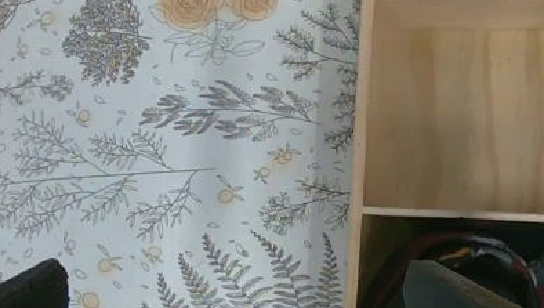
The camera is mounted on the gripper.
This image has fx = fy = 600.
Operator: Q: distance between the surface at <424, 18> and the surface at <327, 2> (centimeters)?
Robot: 6.2
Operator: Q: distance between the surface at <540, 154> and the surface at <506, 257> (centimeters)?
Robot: 9.0
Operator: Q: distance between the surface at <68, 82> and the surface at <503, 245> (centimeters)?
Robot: 27.8
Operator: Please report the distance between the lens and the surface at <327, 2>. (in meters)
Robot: 0.371
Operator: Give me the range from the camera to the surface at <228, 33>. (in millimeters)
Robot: 377
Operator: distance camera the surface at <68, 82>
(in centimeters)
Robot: 38.7
